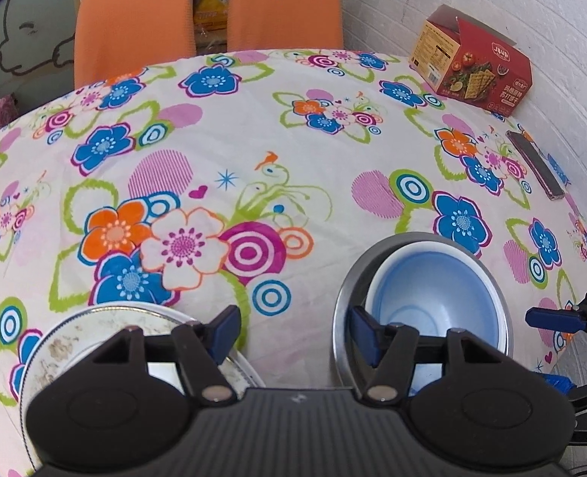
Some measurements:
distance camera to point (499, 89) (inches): 15.2
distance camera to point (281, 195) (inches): 9.7
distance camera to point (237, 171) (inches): 9.9
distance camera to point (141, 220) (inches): 8.5
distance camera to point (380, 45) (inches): 30.8
